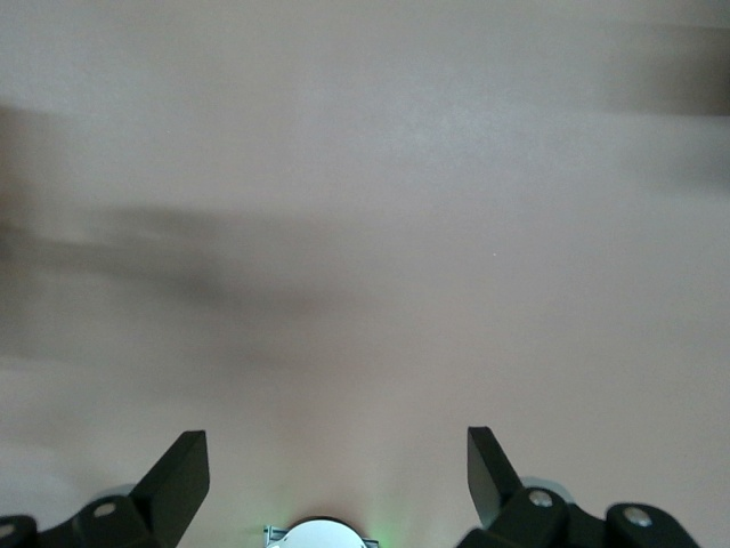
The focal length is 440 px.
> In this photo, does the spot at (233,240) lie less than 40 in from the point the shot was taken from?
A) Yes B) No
A) Yes
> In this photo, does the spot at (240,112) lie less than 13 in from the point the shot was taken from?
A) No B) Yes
A) No
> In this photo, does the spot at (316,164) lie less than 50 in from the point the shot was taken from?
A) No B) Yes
B) Yes
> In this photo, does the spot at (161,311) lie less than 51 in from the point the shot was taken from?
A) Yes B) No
A) Yes
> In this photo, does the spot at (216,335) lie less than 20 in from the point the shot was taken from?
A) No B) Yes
A) No
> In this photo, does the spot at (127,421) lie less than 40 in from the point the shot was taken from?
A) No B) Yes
B) Yes
